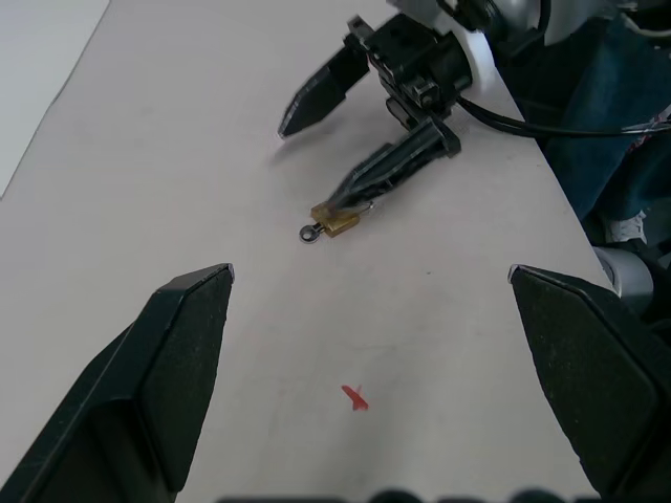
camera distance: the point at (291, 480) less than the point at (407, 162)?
yes
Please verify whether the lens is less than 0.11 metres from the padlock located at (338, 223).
no
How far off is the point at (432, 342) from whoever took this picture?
0.213 metres
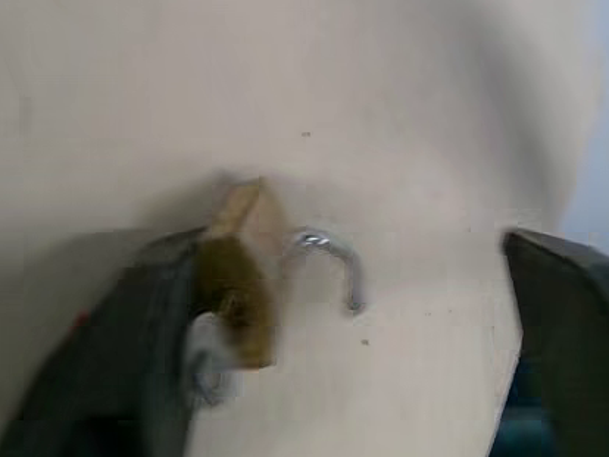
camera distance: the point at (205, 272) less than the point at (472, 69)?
yes
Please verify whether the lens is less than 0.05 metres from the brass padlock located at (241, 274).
no
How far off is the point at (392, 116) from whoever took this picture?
0.170 metres
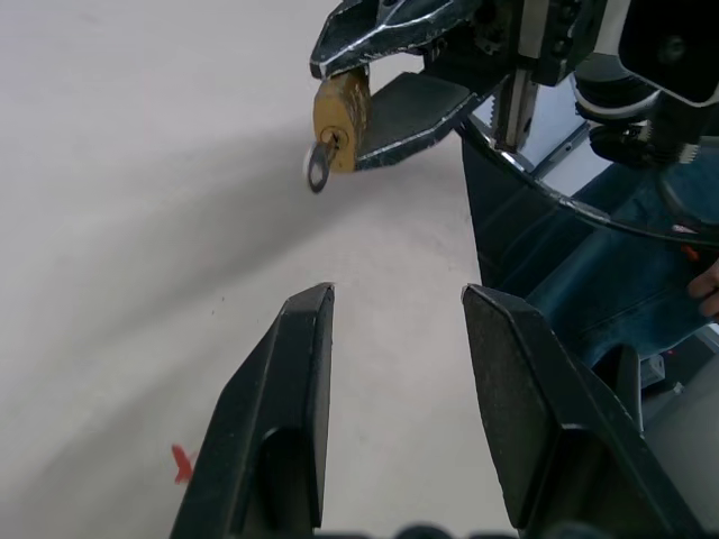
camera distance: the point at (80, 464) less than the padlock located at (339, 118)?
no
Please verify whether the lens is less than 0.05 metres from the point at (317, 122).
no
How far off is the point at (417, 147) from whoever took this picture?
0.133 metres
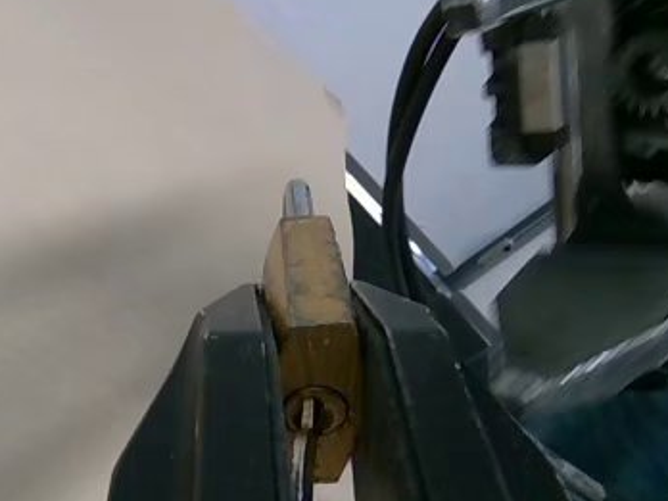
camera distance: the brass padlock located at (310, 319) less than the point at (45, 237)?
yes
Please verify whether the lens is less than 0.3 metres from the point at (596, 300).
yes
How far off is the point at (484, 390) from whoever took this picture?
0.077 metres
